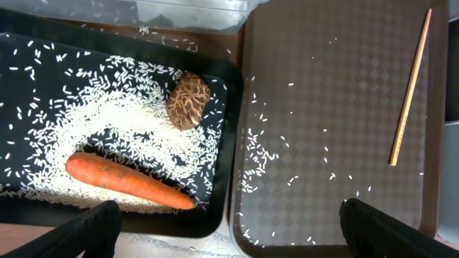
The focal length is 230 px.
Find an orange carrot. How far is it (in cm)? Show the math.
Location: (90, 168)
Opposite edges: (66, 161), (194, 204)
Apparent size = sqrt((194 - 66)^2 + (204 - 161)^2) = 135 px
Physical size: about 13.5 cm
Depth = focal length * physical size / apparent size = 230 * 13.5 / 135 = 23.0 cm
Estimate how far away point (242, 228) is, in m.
0.283
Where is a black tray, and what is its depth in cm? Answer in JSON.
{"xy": [195, 223], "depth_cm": 26.4}
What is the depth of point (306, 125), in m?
0.301
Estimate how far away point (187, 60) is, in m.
0.256
